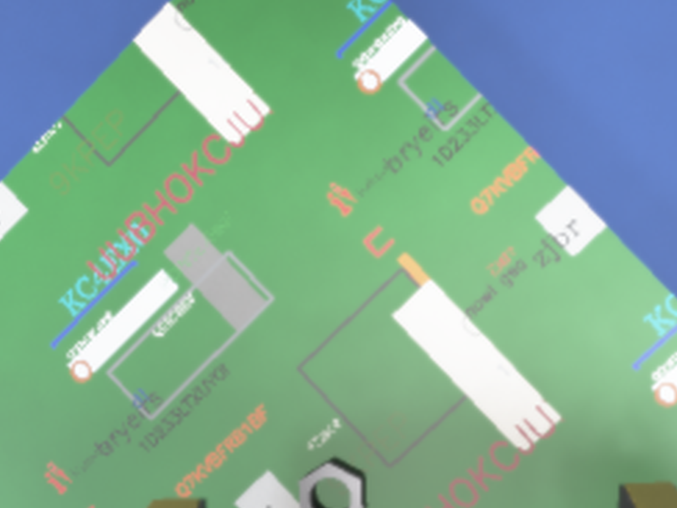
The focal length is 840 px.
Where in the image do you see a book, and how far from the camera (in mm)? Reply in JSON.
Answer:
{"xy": [400, 340], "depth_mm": 174}

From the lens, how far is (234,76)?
0.182 meters

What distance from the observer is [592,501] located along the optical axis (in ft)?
0.543

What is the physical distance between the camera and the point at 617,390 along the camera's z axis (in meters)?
0.165

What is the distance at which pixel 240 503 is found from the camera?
180mm

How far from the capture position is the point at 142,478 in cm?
18.5

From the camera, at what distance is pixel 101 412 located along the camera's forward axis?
7.36 inches

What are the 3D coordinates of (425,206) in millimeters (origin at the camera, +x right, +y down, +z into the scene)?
(18, -10, 174)

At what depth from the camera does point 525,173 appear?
0.557 feet

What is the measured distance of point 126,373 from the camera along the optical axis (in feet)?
0.610
